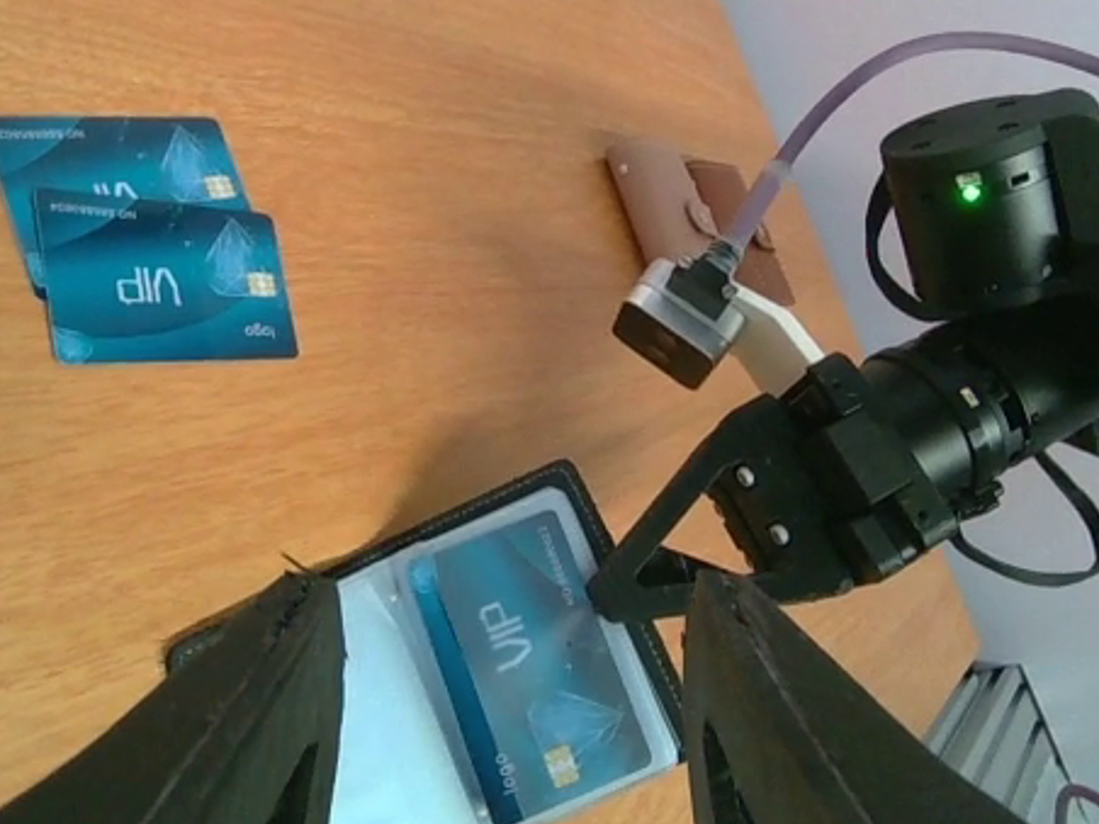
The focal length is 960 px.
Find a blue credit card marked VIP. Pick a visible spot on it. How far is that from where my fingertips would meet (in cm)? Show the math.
Where the fingertips would meet: pixel (514, 626), depth: about 9.5 cm
Blue credit card marked VIP: pixel (523, 655), depth: about 30.4 cm
Ahead = object depth - fingertip depth = 30.4 - 9.5 = 20.9 cm
Right of the fingertips: about 0.5 cm
Down from the fingertips: about 8.3 cm
Distance = sqrt(ahead^2 + right^2 + down^2) = sqrt(20.9^2 + 0.5^2 + 8.3^2) = 22.5 cm
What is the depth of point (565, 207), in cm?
50.3
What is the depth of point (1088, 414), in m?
0.325
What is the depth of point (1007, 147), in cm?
29.9
